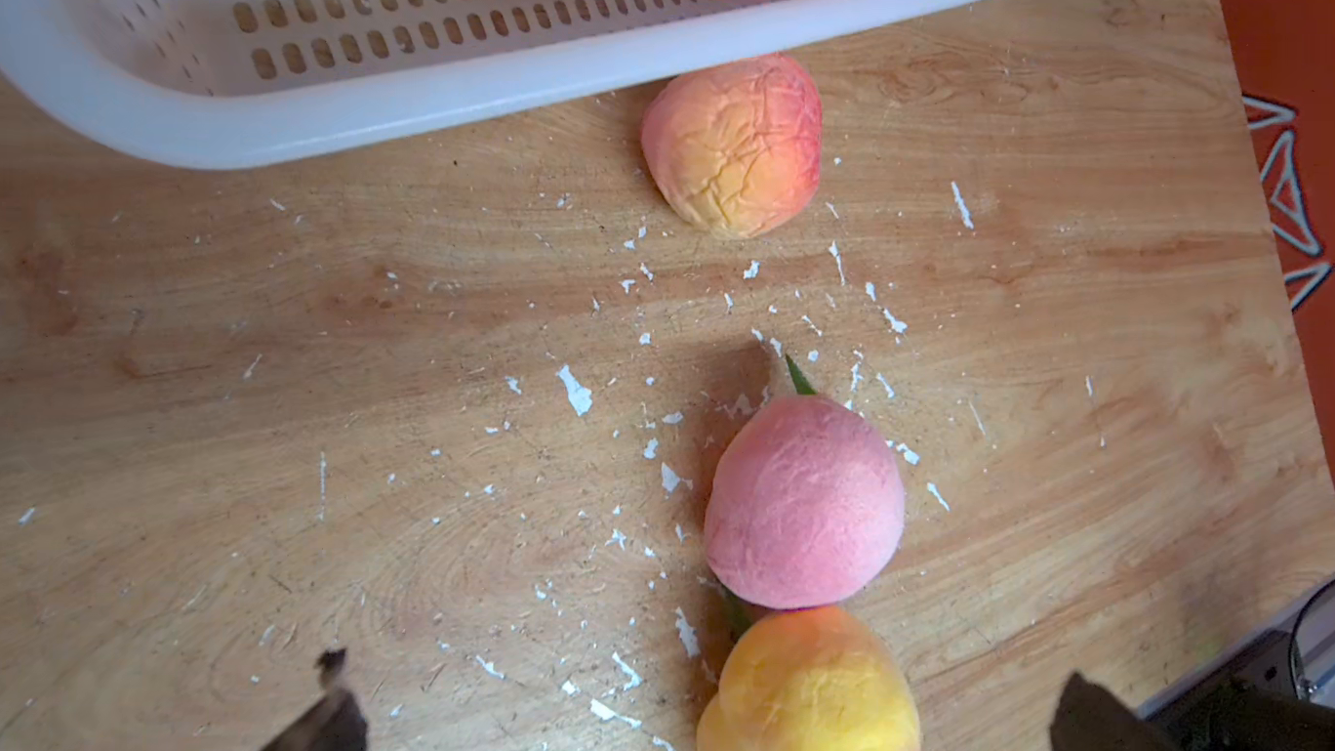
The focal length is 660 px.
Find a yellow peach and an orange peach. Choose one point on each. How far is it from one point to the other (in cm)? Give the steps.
Yellow peach: at (810, 718), depth ≈ 21.6 cm
Orange peach: at (732, 123), depth ≈ 24.2 cm
Offset across the image ≈ 19.3 cm
Depth offset = 24.2 − 21.6 = 2.6 cm
Straight-line distance = √(offset across the image² + depth offset²) = √(19.3² + 2.6²) = 19.5 cm
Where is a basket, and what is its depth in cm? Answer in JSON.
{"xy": [400, 46], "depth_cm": 25.0}
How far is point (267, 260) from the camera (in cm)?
22.2
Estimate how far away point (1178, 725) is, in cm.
40.5
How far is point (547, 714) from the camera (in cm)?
24.4
